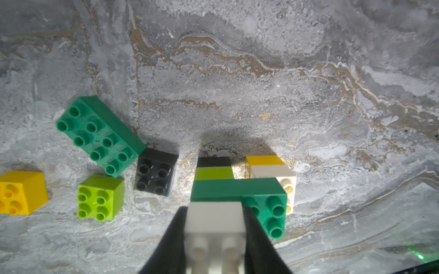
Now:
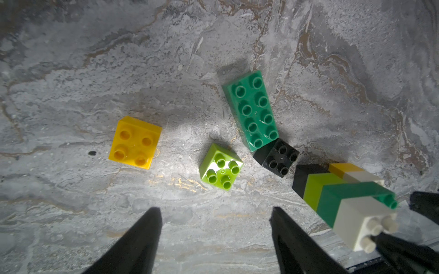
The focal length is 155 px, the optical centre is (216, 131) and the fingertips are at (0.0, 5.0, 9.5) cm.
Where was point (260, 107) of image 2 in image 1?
[92, 133]
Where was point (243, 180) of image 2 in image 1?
[145, 202]
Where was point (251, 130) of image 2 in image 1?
[96, 159]
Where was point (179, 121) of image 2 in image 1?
[54, 162]
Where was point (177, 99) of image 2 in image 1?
[42, 145]
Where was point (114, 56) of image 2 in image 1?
out of view
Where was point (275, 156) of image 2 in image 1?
[138, 178]
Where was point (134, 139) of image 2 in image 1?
out of view
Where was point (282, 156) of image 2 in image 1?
[148, 175]
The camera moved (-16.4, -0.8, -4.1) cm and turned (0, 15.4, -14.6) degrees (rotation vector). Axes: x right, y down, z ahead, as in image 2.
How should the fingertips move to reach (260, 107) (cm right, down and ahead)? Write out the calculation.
Match in image 1: (92, 133)
Lens distortion: small
Corrected for the turn = (92, 133) rotated by (0, -15.4, 14.6) degrees = (8, 86)
Disparity in x = 8 - 260 = -252 px
Pixels from centre = 8 - 216 = -208 px
Depth = (focal length * move right - pixels from centre * move ahead) / disparity = (155 * (-16.4) - (-208) * (-4.1)) / (-252) = (-2542 - 852.8) / (-252) = -3394.8 / (-252) = 13.5 cm
Right of the camera ~ 3.8 cm
Down from the camera ~ -1.9 cm
From the fingertips = (right, down, depth) - fingertips = (3.8, -1.9, 13.5) - (0.0, 5.0, 9.5) = (3.8, -6.9, 4.0) cm
Between the fingers? no
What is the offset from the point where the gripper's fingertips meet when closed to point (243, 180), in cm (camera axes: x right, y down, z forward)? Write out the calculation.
Match in image 1: (145, 202)
Lens distortion: small
Corrected for the turn = (145, 202) rotated by (0, -15.4, 14.6) degrees = (66, 186)
Disparity in x = 66 - 243 = -177 px
Pixels from centre = 66 - 216 = -150 px
Depth = (focal length * move right - pixels from centre * move ahead) / disparity = (155 * (-16.4) - (-150) * (-4.1)) / (-177) = (-2542 - 615) / (-177) = -3157 / (-177) = 17.8 cm
Right of the camera ~ 3.2 cm
Down from the camera ~ 5.3 cm
From the fingertips = (right, down, depth) - fingertips = (3.2, 5.3, 17.8) - (0.0, 5.0, 9.5) = (3.2, 0.3, 8.3) cm
Between the fingers? no
